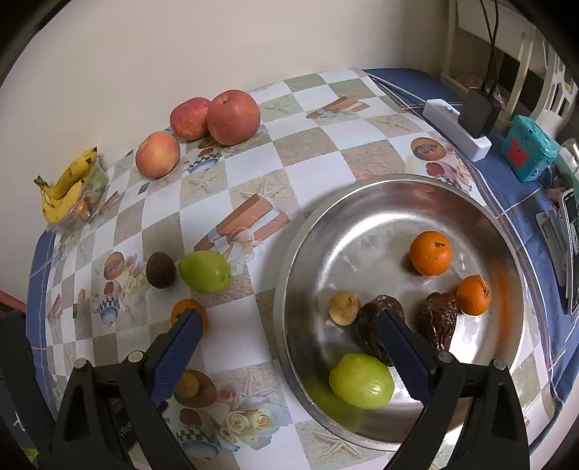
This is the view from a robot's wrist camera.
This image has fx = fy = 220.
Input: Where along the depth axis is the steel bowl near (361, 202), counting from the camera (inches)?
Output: 7.5 inches from the camera.
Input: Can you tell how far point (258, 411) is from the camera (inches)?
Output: Roughly 6.0 inches.
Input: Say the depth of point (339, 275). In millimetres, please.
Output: Close to 190 millimetres.
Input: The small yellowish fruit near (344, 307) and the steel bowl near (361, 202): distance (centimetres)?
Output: Around 9.4 centimetres, point to point.
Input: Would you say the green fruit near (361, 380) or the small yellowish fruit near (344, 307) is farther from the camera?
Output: The small yellowish fruit sits farther back.
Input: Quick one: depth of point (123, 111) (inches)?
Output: 11.1 inches or so.
